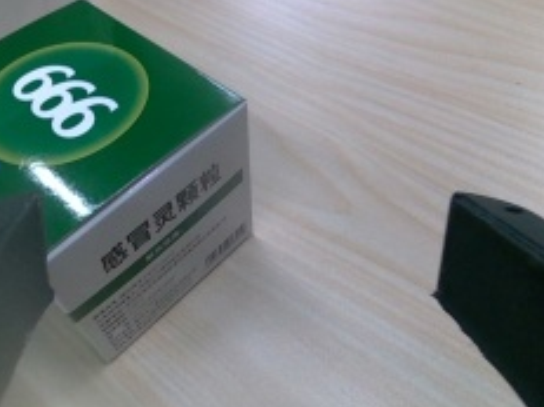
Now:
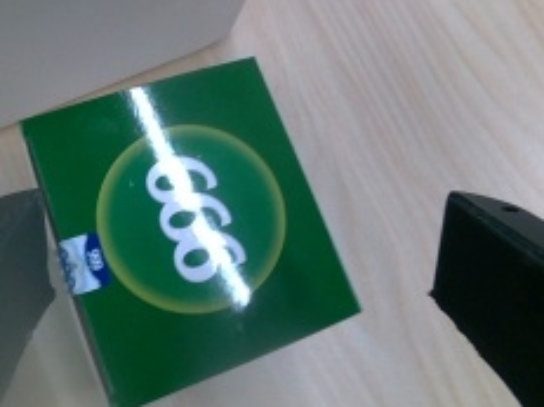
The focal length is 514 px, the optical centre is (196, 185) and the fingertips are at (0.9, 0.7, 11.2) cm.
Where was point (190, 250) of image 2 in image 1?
[66, 118]
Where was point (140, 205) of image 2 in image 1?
[12, 108]
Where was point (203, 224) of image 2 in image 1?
[71, 99]
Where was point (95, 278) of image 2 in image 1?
out of view
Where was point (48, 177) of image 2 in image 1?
out of view
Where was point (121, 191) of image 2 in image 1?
out of view
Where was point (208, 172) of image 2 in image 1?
[67, 69]
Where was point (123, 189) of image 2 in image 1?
out of view
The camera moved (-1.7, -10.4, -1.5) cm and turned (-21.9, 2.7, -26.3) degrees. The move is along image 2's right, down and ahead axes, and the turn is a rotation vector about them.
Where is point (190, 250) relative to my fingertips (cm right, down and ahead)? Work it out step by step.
Same point in image 1: (66, 118)
Lens distortion: small
Without the rotation = (66, 118) rotated by (21.9, -2.7, 26.3) degrees = (118, -169)
Disparity in y = -169 - 250 = -419 px
Pixels from centre = -169 - 185 = -354 px
Depth = (focal length * move down - pixels from centre * move ahead) / disparity = (514 * (-10.4) - (-354) * (-1.5)) / (-419) = (-5345.6 - 531) / (-419) = -5876.6 / (-419) = 14.0 cm
Right of the camera = (x - centre x) * depth / focal length = (190 - 196) * 14.0 / 514 = -0.2 cm
Down from the camera = (y - centre y) * depth / focal length = (250 - 185) * 14.0 / 514 = 1.8 cm
Offset = (right, down, depth) - fingertips = (-0.2, 1.8, 14.0) - (0.9, 0.7, 11.2) = (-1.1, 1.1, 2.8) cm
Would closing now pinch that exact spot? no
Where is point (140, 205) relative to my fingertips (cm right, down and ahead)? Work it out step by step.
Same point in image 1: (12, 108)
Lens distortion: small
Without the rotation = (12, 108) rotated by (21.9, -2.7, 26.3) degrees = (63, -215)
Disparity in y = -215 - 205 = -420 px
Pixels from centre = -215 - 185 = -400 px
Depth = (focal length * move down - pixels from centre * move ahead) / disparity = (514 * (-10.4) - (-400) * (-1.5)) / (-420) = (-5345.6 - 600) / (-420) = -5945.6 / (-420) = 14.2 cm
Right of the camera = (x - centre x) * depth / focal length = (140 - 196) * 14.2 / 514 = -1.5 cm
Down from the camera = (y - centre y) * depth / focal length = (205 - 185) * 14.2 / 514 = 0.6 cm
Offset = (right, down, depth) - fingertips = (-1.5, 0.6, 14.2) - (0.9, 0.7, 11.2) = (-2.4, -0.1, 3.0) cm
Would closing now pinch that exact spot? no
